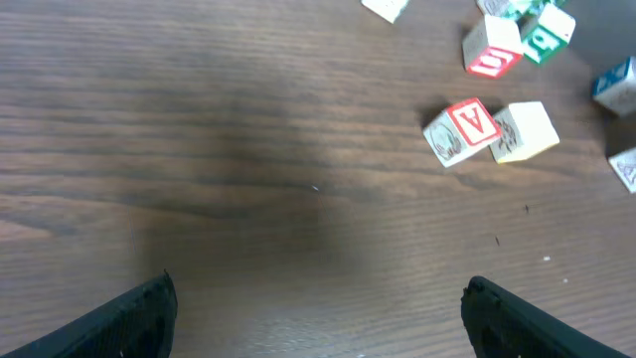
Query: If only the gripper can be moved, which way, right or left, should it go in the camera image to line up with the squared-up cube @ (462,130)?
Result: right
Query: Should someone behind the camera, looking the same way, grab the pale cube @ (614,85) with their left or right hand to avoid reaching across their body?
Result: right
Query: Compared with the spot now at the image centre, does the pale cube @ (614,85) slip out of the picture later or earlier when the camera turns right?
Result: later
